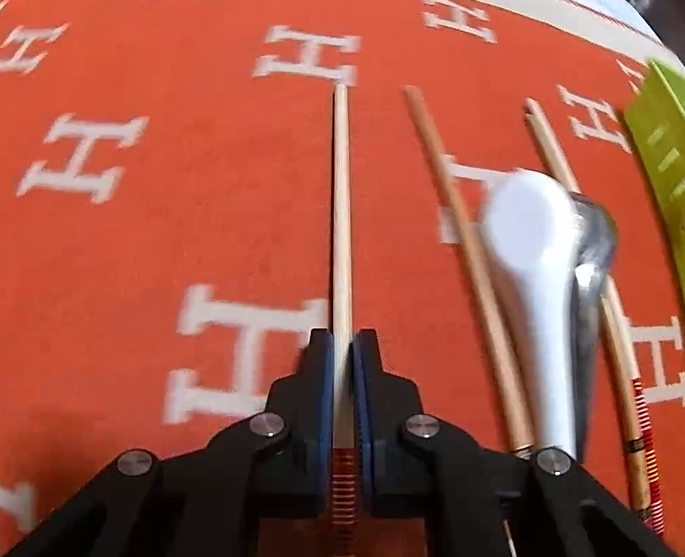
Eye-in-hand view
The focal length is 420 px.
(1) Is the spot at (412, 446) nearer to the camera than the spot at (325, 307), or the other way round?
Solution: The spot at (412, 446), I think.
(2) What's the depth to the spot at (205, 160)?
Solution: It's 15.6 cm away.
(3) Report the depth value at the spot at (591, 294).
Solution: Maybe 13.2 cm.
